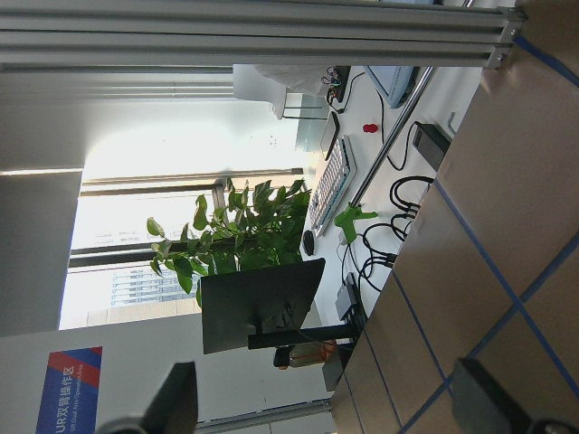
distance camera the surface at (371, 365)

about 99.4 cm

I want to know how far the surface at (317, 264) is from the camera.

about 107.0 cm

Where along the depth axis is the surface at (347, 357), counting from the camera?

about 121.9 cm

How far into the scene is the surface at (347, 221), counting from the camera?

about 103.1 cm

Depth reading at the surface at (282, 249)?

about 308.5 cm

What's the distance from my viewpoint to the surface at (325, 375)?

about 139.8 cm

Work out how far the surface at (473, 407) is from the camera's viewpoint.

about 13.0 cm

